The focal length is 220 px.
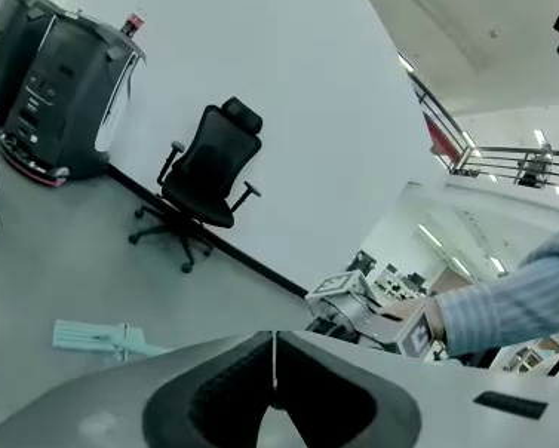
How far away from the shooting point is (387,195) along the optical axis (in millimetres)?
2037

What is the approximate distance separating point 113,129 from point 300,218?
1714mm

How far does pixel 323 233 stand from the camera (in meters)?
2.055

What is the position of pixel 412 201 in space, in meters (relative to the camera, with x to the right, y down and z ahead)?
(3.211, -0.553, 4.969)

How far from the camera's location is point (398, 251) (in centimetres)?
542.3

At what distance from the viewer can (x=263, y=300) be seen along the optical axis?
171.1 centimetres

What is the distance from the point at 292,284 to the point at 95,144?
2062 mm

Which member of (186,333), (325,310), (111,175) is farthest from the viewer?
(111,175)

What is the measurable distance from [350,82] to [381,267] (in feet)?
16.036

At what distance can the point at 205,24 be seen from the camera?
133.7cm

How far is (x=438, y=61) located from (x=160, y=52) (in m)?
6.547

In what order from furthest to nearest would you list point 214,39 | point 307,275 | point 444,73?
point 444,73
point 307,275
point 214,39

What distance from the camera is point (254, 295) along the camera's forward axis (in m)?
1.688

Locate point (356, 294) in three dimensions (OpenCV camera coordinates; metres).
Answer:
(0.095, 0.086, 0.262)

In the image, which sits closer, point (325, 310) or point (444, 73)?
point (325, 310)

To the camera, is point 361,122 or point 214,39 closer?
point 214,39

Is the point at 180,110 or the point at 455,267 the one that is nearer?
the point at 180,110

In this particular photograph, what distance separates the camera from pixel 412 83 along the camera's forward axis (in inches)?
127.07

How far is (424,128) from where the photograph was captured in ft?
6.169

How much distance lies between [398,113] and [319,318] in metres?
2.166

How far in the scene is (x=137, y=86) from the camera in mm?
1415

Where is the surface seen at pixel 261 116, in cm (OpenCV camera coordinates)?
(-13.6, -85.4, 166.7)

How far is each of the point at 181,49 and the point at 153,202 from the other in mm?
1274
